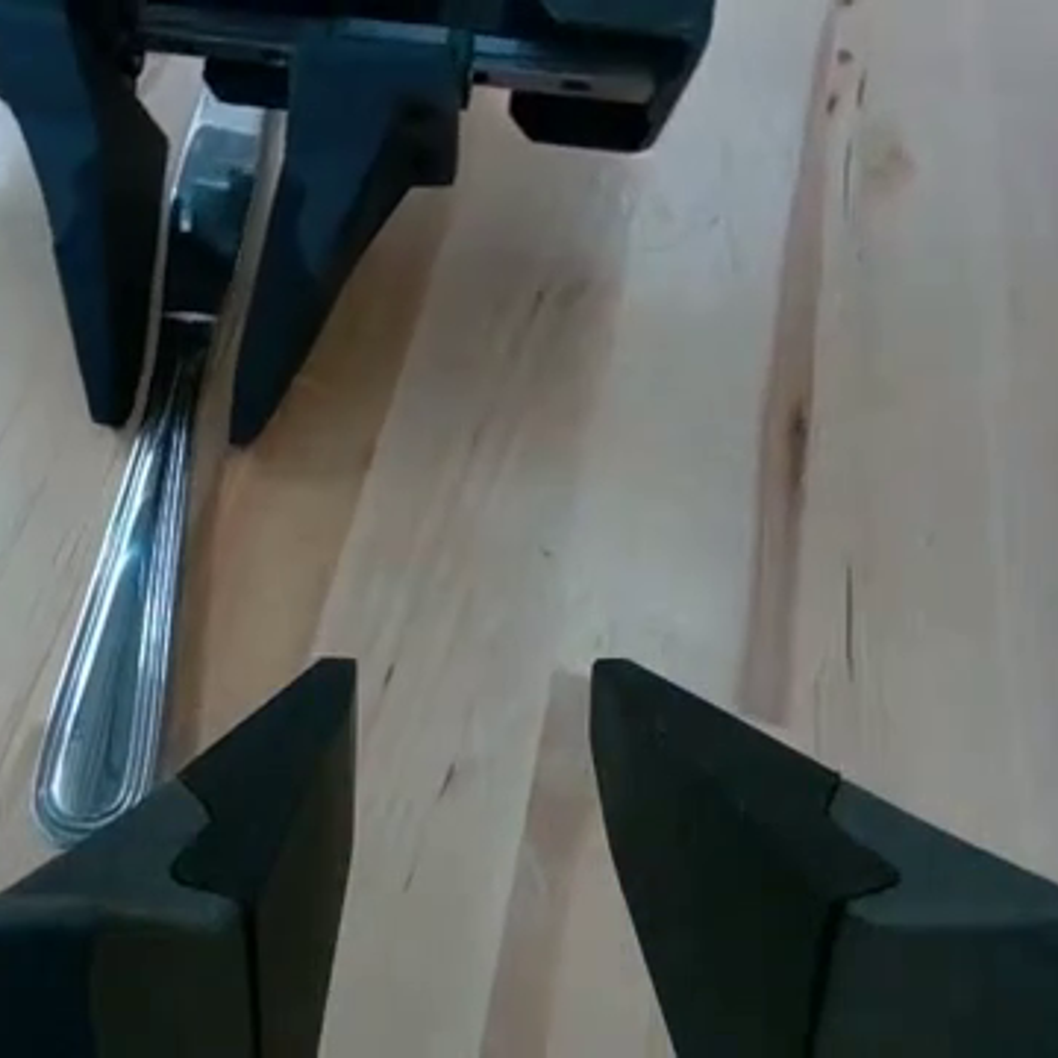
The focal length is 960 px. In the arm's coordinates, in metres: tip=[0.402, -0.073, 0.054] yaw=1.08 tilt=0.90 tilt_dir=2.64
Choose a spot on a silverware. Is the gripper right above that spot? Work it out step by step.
Silverware: pixel (101, 750)
Going straight down, the gripper lands at: (448, 833)
Error right in the picture ≈ -0.060 m
Error up in the picture ≈ 0.013 m
Picture right, in the arm's axes = (cos(yaw), sin(yaw)) = (cos(1.08), sin(1.08)) = (0.471, 0.882)
Picture up, in the arm's axes = (-sin(yaw), cos(yaw)) = (-0.882, 0.471)
Move = error right × picture right + error up × picture up = -0.060 × (0.471, 0.882) + 0.013 × (-0.882, 0.471) = (-0.040, -0.047) m
Goal = tip + move = (0.402, -0.073) + (-0.040, -0.047) = (0.362, -0.120) m
Length of the move = √((-0.040)² + (-0.047)²) = 0.062 m
Lined up (within 0.02 m)? 0.062 ≥ 0.02, so no
